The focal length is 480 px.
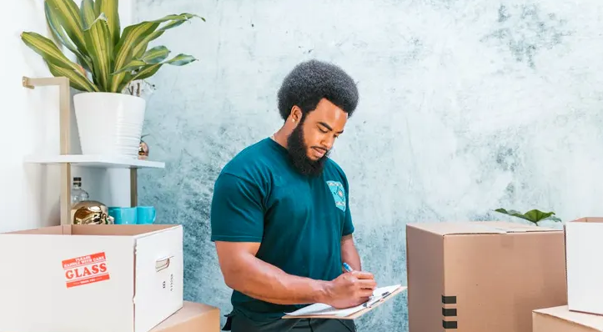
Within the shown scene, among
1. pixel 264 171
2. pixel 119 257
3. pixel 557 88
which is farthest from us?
pixel 557 88

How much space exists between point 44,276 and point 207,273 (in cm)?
111

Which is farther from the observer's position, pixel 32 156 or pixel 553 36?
pixel 553 36

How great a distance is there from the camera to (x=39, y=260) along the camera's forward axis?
1.06m

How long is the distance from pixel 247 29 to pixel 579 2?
1.44 m

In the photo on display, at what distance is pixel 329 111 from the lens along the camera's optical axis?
1.43 m

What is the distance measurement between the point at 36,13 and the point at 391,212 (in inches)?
60.1

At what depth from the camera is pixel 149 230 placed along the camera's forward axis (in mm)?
1287

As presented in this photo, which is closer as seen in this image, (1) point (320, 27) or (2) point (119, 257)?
(2) point (119, 257)

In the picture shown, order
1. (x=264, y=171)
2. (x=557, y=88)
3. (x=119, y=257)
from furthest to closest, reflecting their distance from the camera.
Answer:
1. (x=557, y=88)
2. (x=264, y=171)
3. (x=119, y=257)

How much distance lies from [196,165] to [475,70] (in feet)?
4.27

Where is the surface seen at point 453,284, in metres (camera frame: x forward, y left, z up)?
(1.43, -0.45, -0.35)

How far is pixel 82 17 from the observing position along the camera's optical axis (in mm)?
1578

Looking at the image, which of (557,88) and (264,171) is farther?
(557,88)

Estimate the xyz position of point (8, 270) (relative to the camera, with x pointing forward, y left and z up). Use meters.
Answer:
(1.07, 0.65, -0.23)

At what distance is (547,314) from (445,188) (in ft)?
2.96

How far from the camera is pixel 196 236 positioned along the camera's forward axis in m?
2.15

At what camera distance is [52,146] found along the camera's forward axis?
1557mm

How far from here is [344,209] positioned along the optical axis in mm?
1576

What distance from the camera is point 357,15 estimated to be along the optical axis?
83.6 inches

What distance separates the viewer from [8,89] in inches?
54.3

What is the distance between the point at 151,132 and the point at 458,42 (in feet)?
4.66

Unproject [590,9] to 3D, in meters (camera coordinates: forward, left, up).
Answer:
(2.08, -1.24, 0.67)
